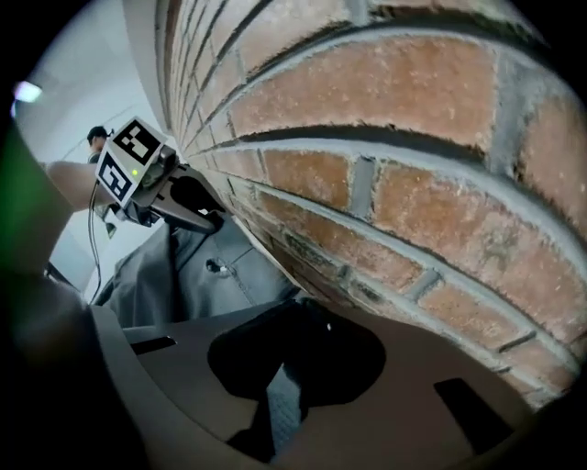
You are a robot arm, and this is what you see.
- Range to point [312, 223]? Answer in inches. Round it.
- About 6 in from the camera.
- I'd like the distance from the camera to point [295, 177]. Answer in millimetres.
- Roughly 123 mm from the viewpoint.
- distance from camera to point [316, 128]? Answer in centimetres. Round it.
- About 8 cm from the camera.
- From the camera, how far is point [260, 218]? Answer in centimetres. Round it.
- Around 26 cm.
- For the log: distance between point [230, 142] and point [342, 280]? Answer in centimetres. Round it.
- Looks like 25 cm.
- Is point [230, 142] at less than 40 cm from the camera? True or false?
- true
